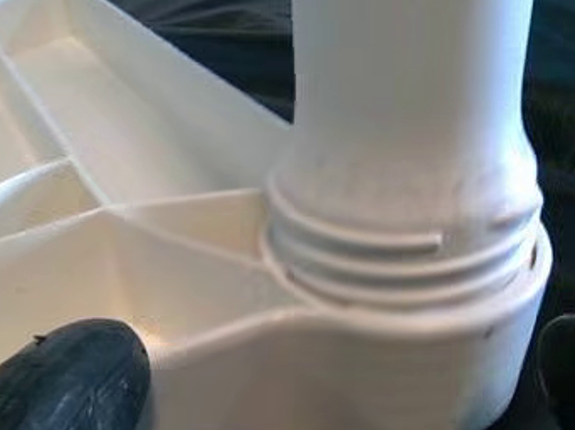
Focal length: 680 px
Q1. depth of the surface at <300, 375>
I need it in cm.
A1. Roughly 11cm from the viewpoint.

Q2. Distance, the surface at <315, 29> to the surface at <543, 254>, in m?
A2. It's about 0.05m.

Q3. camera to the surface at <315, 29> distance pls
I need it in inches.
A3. The camera is 4in from the surface at <315, 29>.

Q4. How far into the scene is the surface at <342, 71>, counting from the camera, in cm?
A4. Somewhere near 9cm.

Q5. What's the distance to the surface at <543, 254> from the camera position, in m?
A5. The surface at <543, 254> sits about 0.11m away.

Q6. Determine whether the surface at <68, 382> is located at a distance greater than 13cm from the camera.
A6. No

